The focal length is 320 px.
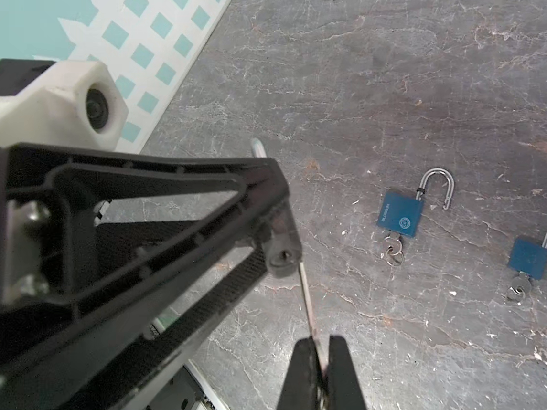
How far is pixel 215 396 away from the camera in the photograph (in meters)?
0.38

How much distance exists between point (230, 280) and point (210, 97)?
1.432 feet

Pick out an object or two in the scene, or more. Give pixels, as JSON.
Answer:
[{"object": "thin silver key", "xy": [304, 287]}]

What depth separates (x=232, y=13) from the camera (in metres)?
0.54

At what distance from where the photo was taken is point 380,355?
0.30m

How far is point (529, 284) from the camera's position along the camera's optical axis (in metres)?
0.24

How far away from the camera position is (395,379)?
0.934ft

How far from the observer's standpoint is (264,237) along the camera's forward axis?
11.4 cm

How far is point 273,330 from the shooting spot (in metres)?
0.36

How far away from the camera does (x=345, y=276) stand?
0.33 metres

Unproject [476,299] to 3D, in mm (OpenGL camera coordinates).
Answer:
(177, -77, -262)

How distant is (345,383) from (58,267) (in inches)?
3.10

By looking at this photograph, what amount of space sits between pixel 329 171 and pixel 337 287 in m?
0.12

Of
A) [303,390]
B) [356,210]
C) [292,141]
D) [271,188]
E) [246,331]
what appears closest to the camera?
[303,390]

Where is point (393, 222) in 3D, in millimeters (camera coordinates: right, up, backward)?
(119, -16, -302)

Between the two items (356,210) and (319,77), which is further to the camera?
(319,77)

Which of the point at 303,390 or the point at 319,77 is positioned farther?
the point at 319,77

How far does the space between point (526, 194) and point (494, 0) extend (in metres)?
0.21
